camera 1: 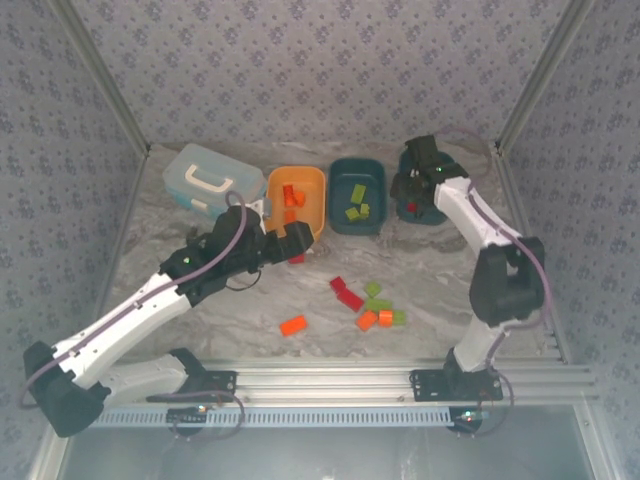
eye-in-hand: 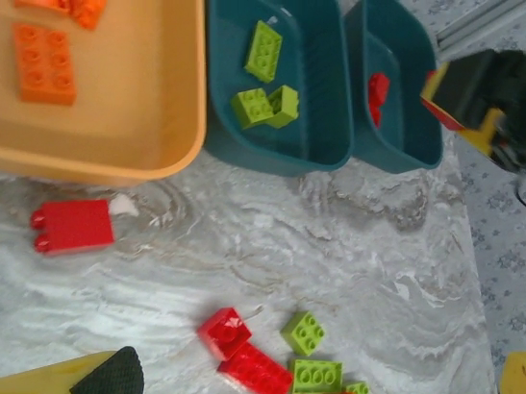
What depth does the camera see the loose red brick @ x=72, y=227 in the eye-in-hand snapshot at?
Depth: 24.5 cm.
